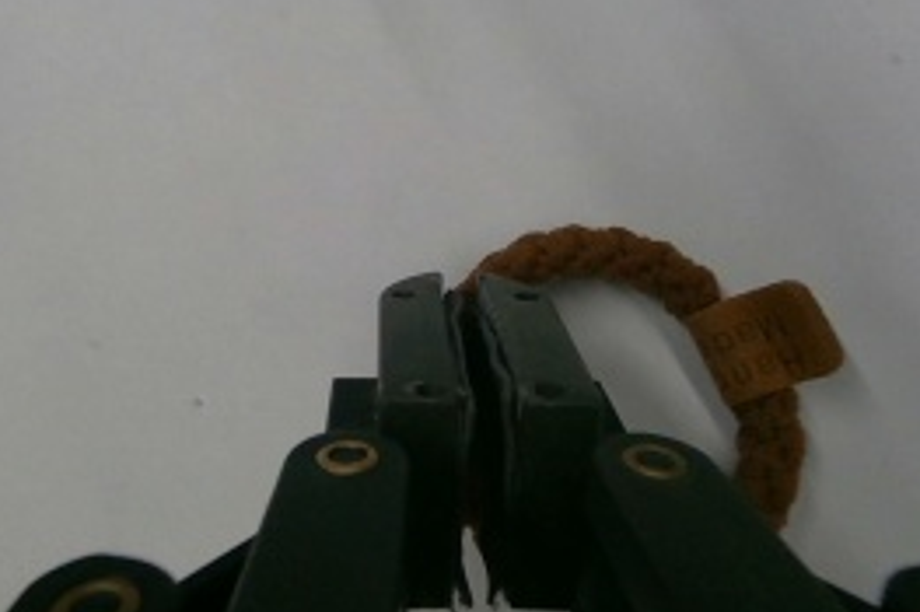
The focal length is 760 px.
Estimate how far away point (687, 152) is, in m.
0.124
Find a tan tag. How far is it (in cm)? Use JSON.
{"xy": [767, 340], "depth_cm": 8.9}
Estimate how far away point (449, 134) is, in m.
0.132
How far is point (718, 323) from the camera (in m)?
0.091
